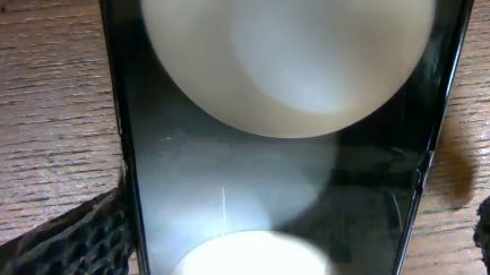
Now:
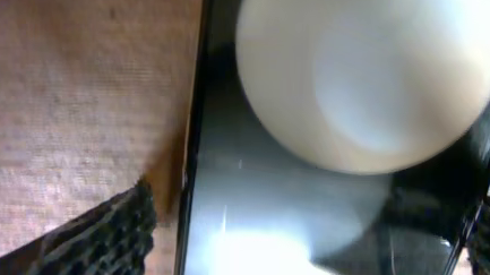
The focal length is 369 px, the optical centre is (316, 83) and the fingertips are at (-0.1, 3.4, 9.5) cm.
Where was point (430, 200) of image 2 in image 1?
[381, 154]
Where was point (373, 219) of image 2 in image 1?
[326, 180]
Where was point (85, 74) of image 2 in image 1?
out of view
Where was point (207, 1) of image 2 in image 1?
out of view
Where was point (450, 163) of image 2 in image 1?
[396, 112]
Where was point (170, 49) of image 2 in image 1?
[75, 36]
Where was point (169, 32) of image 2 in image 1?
[68, 19]
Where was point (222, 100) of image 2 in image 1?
[142, 82]
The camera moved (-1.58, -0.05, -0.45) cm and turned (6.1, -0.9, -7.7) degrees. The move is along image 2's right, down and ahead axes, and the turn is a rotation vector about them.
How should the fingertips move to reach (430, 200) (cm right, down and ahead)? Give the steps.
Same point in image 1: (381, 154)
Lens distortion: small
Without the rotation = (381, 154) rotated by (-6.1, 0.9, 7.7) degrees = (376, 205)
Shift in x = 376 - 430 = -54 px
Pixels from centre = 376 - 316 = 60 px
Depth = (focal length * move right - pixels from centre * move ahead) / shift = (369 * (-1.58) - 60 * (-0.45)) / (-54) = (-583.02 - (-27)) / (-54) = -556.02 / (-54) = 10.3 cm
Right of the camera = (x - centre x) * depth / focal length = (430 - 316) * 10.3 / 369 = 3.2 cm
Down from the camera = (y - centre y) * depth / focal length = (200 - 83) * 10.3 / 369 = 3.3 cm
Offset = (right, down, depth) - fingertips = (3.2, 3.3, 10.3) - (-0.1, 3.4, 9.5) = (3.3, -0.1, 0.8) cm
Between the fingers? maybe
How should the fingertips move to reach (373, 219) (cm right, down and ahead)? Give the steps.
Same point in image 1: (326, 180)
Lens distortion: small
Without the rotation = (326, 180) rotated by (-6.1, 0.9, 7.7) degrees = (316, 224)
Shift in x = 316 - 373 = -57 px
Pixels from centre = 316 - 316 = 0 px
Depth = (focal length * move right - pixels from centre * move ahead) / shift = (369 * (-1.58) - 0 * (-0.45)) / (-57) = (-583.02 - 0) / (-57) = -583.02 / (-57) = 10.2 cm
Right of the camera = (x - centre x) * depth / focal length = (373 - 316) * 10.2 / 369 = 1.6 cm
Down from the camera = (y - centre y) * depth / focal length = (219 - 83) * 10.2 / 369 = 3.8 cm
Offset = (right, down, depth) - fingertips = (1.6, 3.8, 10.2) - (-0.1, 3.4, 9.5) = (1.7, 0.4, 0.7) cm
Between the fingers? yes
